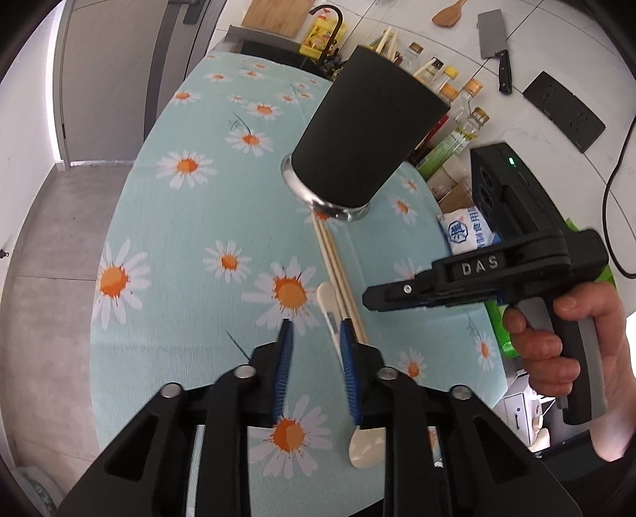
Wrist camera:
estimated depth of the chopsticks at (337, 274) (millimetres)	216
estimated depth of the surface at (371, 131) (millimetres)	184
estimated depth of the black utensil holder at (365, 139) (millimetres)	191
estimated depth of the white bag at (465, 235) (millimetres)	342
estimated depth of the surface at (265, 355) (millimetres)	89
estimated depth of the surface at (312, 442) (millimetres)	135
